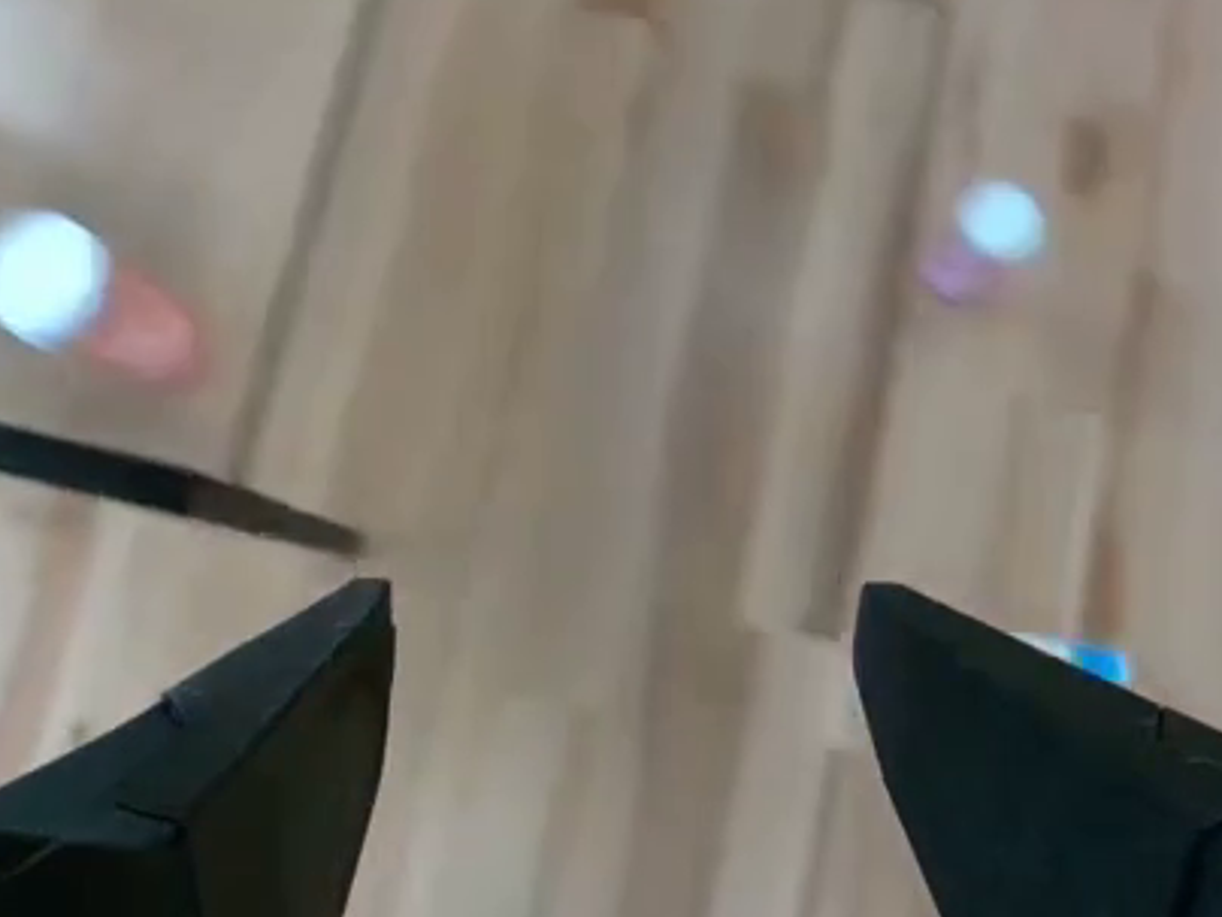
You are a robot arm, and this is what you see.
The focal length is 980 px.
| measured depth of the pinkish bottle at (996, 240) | 34.8 cm |
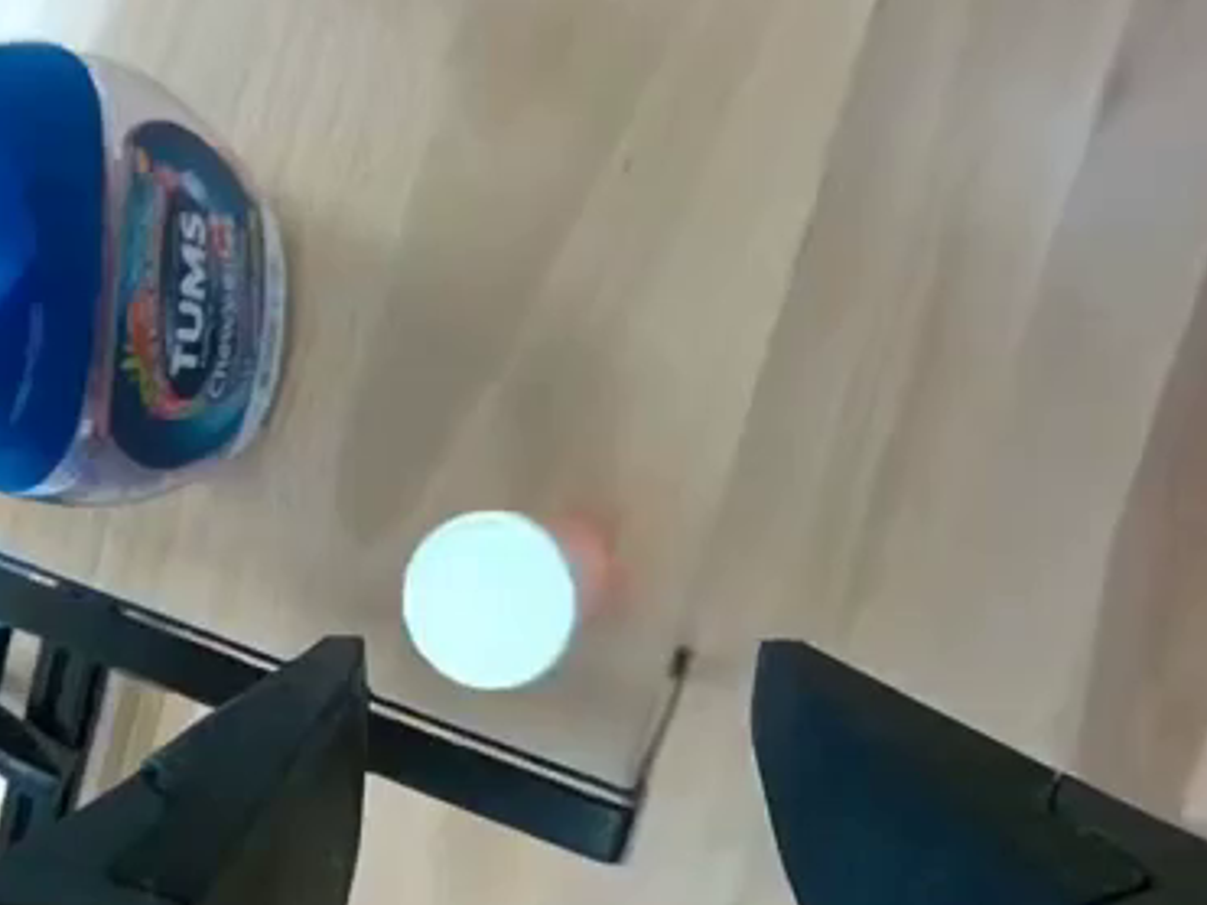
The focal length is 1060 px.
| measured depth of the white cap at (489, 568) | 15.7 cm |
